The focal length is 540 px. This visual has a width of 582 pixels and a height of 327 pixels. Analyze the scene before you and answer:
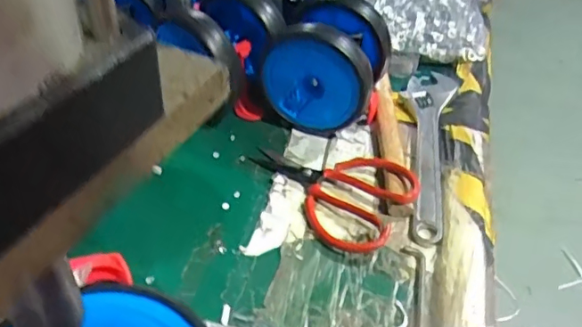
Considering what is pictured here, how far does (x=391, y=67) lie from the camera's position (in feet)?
2.506

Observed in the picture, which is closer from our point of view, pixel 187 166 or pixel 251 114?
pixel 187 166

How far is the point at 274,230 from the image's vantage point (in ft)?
1.795

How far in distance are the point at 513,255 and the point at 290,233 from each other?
1.123 metres

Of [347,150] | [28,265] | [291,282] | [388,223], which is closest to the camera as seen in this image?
[28,265]

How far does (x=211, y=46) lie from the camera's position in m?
0.601

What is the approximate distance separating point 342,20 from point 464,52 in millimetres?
216

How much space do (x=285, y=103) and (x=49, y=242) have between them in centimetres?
52.9

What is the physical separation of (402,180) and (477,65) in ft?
0.929

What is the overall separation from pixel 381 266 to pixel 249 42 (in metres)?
0.320

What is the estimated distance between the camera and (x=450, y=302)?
1.589 feet

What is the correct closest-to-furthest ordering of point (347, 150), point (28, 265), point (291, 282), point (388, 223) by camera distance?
point (28, 265), point (291, 282), point (388, 223), point (347, 150)

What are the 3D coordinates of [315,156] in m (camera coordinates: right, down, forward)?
(0.029, -0.008, 0.633)

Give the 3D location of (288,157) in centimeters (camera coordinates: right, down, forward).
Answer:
(-0.3, -0.7, 63.0)

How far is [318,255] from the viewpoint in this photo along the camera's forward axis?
1.728ft

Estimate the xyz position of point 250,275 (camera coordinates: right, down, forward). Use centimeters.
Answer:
(-3.8, 10.5, 50.8)

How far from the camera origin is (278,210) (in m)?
0.567

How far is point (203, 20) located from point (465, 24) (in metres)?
0.416

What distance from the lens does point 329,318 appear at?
479mm

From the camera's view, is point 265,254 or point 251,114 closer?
point 265,254

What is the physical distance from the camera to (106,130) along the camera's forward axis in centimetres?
13.6

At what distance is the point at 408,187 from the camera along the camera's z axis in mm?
571

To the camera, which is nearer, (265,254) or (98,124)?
(98,124)
